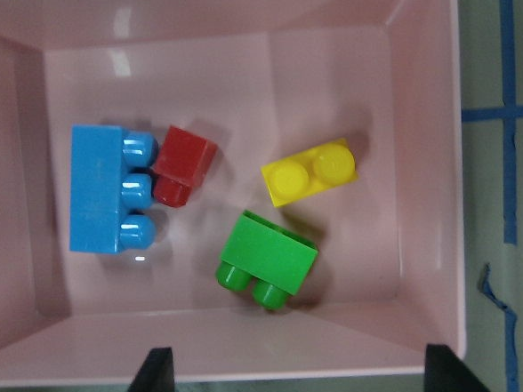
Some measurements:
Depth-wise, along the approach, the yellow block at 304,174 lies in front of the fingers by 12.0 cm.
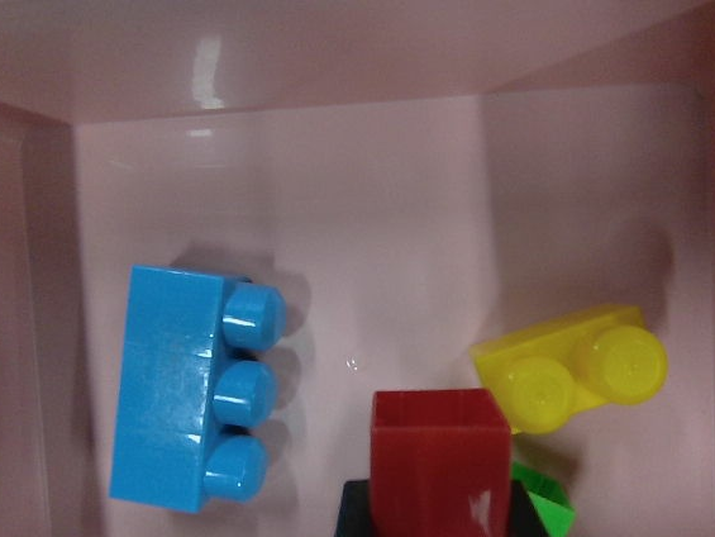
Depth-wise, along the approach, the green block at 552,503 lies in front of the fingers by 6.4 cm.
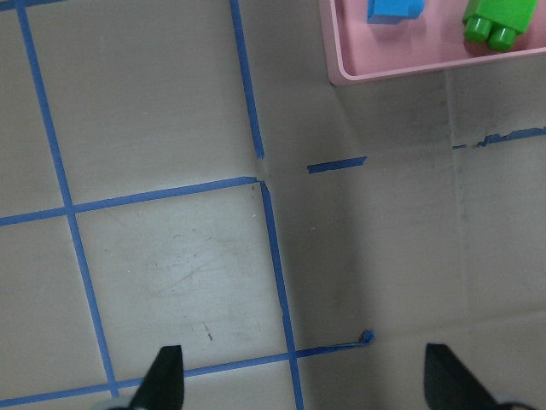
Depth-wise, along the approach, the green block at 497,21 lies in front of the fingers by 30.5 cm.
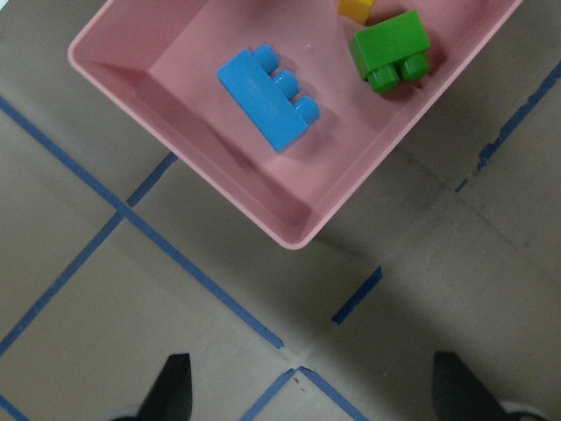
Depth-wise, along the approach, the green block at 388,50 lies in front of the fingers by 23.7 cm.
